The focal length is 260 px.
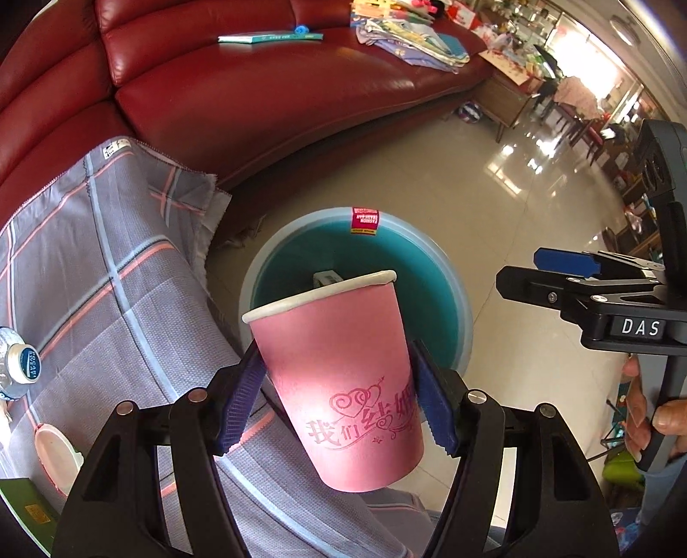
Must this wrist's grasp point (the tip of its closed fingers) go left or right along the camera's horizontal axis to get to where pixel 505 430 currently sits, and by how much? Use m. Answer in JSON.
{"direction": "right", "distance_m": 0.053}

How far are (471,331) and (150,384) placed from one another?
0.949ft

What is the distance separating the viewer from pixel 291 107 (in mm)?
421

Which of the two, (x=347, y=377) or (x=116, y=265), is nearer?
(x=347, y=377)

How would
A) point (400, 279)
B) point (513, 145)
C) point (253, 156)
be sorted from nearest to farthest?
point (400, 279), point (253, 156), point (513, 145)

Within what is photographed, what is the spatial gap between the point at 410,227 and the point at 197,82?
53.8 centimetres

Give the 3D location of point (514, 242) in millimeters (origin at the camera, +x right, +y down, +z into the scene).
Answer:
(770, -159, 948)

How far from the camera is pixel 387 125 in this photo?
0.704 metres

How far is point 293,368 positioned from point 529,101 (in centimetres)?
192.1

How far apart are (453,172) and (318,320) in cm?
120.2

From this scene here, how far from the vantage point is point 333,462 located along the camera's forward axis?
0.290 ft

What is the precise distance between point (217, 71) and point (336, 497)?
0.729 meters

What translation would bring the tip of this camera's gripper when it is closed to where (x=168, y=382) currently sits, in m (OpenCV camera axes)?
(-0.108, 0.032, 0.006)

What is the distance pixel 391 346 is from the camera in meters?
0.093

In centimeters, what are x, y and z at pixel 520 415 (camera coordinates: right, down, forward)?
(6.2, 4.6, 6.4)

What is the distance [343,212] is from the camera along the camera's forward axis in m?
0.278

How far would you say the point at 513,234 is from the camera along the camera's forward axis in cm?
96.7

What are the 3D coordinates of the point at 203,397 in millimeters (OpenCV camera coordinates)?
(-42, 37, 70)

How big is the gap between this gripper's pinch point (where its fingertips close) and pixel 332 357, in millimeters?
46

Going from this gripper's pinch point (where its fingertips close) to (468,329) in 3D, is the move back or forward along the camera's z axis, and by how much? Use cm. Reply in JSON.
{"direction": "forward", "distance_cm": 11.9}

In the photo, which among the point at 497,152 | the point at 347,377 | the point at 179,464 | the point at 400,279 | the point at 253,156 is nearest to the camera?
the point at 179,464

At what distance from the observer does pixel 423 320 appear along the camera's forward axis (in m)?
0.336

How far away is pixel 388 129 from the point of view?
0.736m

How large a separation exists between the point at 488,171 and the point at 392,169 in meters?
0.620

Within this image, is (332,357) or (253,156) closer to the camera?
(332,357)

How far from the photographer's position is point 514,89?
0.973 meters

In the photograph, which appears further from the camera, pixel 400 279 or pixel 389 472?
pixel 400 279
